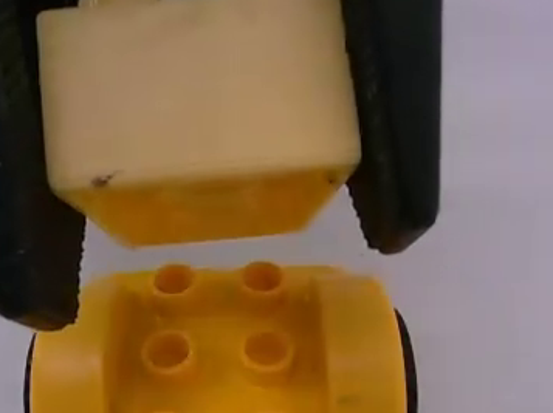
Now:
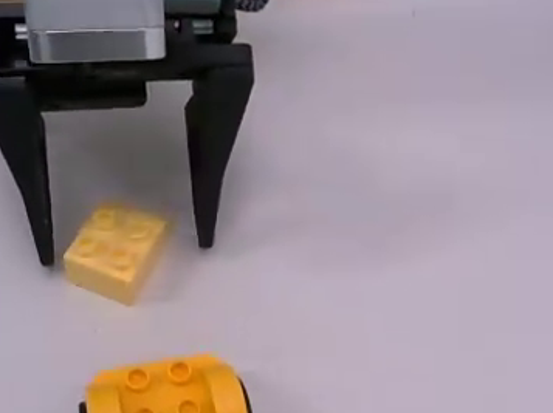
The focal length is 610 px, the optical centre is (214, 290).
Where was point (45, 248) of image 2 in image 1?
hidden
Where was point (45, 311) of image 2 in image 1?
hidden
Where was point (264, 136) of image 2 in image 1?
[455, 32]
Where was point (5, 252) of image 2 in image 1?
hidden
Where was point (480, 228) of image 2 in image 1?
out of view
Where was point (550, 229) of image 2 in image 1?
out of view
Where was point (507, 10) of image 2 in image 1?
out of view
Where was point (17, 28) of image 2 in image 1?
out of view
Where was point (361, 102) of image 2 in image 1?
out of view
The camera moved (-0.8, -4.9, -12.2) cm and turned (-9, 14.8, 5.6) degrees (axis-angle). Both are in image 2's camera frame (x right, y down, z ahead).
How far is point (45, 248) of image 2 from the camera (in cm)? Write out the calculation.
In image 1: hidden, so can't triangulate
Depth by eye ≈ 26.6 cm
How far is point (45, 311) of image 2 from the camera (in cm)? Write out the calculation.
In image 1: hidden, so can't triangulate
Depth by eye ≈ 26.5 cm
